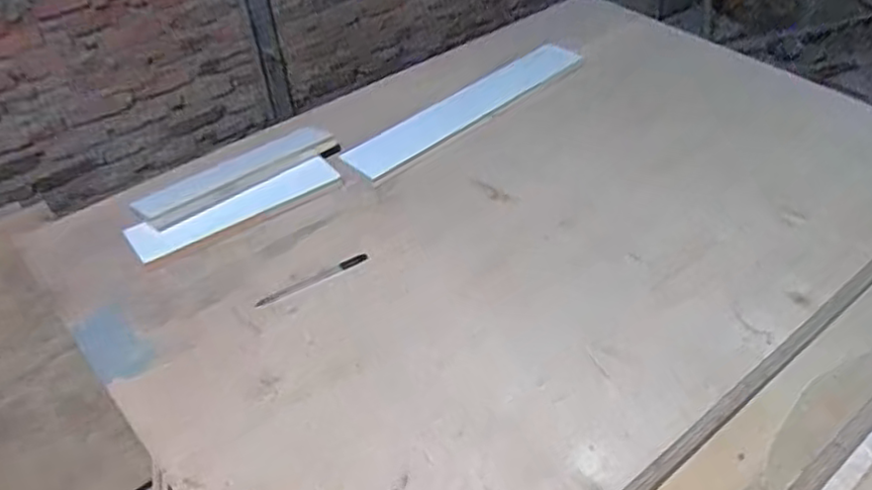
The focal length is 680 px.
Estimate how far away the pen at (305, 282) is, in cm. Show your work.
Edges: (255, 307), (368, 254)
Real size across the line of sight ≈ 16.6 cm
Size in pixels = sqrt((368 - 255)^2 + (307 - 254)^2) = 125 px
Distance from the camera = focal length * real size / size in pixels = 680 * 16.6 / 125 = 90.3 cm
